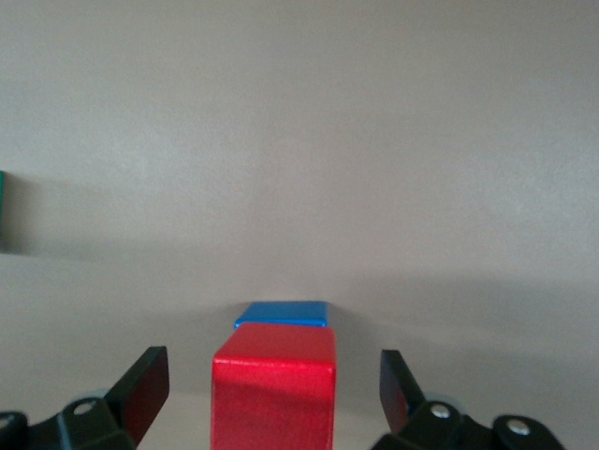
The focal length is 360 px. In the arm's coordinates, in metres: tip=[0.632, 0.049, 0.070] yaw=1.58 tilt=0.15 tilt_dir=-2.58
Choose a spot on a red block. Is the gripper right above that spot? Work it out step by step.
Red block: at (273, 369)
Spot straight below the gripper: (278, 358)
Offset right in the picture ≈ 0.002 m
Offset up in the picture ≈ 0.003 m
Picture right, in the arm's axes = (cos(yaw), sin(yaw)) = (cos(1.58), sin(1.58)) = (-0.009, 1.000)
Picture up, in the arm's axes = (-sin(yaw), cos(yaw)) = (-1.000, -0.009)
Move = offset right * picture right + offset up * picture up = 0.002 * (-0.009, 1.000) + 0.003 * (-1.000, -0.009) = (-0.003, 0.002) m
Goal = tip + move = (0.632, 0.049) + (-0.003, 0.002) = (0.629, 0.051) m
Length of the move = sqrt((-0.003)^2 + 0.002^2) = 0.004 m
Lined up (within 0.02 m)? 0.004 < 0.02, so yes
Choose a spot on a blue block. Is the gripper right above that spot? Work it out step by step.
Blue block: at (292, 313)
Spot straight below the gripper: (278, 358)
Offset right in the picture ≈ 0.002 m
Offset up in the picture ≈ 0.009 m
Picture right, in the arm's axes = (cos(yaw), sin(yaw)) = (cos(1.58), sin(1.58)) = (-0.009, 1.000)
Picture up, in the arm's axes = (-sin(yaw), cos(yaw)) = (-1.000, -0.009)
Move = offset right * picture right + offset up * picture up = 0.002 * (-0.009, 1.000) + 0.009 * (-1.000, -0.009) = (-0.009, 0.002) m
Goal = tip + move = (0.632, 0.049) + (-0.009, 0.002) = (0.623, 0.051) m
Length of the move = sqrt((-0.009)^2 + 0.002^2) = 0.009 m
Lined up (within 0.02 m)? 0.009 < 0.02, so yes
